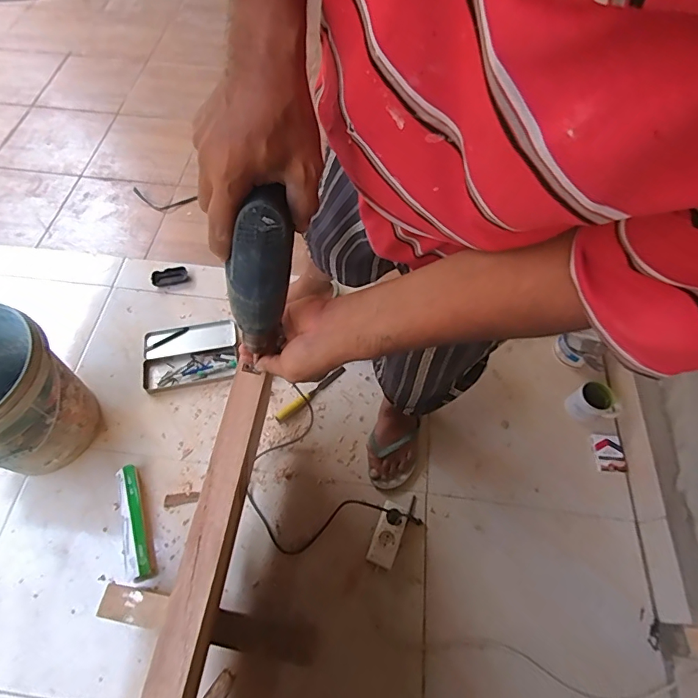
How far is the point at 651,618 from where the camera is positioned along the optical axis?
1043 millimetres

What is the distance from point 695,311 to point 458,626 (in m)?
0.95

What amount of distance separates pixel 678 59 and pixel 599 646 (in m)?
1.20

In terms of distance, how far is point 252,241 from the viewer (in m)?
0.36

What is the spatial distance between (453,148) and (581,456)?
1121mm

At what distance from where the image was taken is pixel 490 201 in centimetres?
28.6

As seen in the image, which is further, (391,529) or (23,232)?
(23,232)

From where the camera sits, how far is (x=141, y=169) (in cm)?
168.6

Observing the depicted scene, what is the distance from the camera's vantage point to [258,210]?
33.7 centimetres

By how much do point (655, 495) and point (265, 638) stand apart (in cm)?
91.4

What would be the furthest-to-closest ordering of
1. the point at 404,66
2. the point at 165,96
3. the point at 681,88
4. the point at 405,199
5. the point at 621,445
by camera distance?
the point at 165,96 → the point at 621,445 → the point at 405,199 → the point at 404,66 → the point at 681,88

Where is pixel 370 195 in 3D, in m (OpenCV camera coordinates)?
(0.019, -0.144, 0.418)

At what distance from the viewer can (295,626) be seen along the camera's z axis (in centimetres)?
98.0

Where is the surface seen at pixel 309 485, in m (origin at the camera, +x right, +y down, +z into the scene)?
(-0.101, 0.333, 1.134)

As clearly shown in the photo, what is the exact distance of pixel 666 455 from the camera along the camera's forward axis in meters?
1.08

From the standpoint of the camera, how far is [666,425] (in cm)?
109.2

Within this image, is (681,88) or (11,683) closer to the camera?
(681,88)

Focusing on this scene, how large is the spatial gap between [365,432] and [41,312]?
1.02 meters

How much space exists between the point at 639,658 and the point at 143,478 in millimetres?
1156

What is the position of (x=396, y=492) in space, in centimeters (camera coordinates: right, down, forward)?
(11.2, 34.6, 113.4)

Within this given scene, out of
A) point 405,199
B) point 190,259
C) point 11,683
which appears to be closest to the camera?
point 405,199

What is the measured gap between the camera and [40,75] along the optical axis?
1.92m
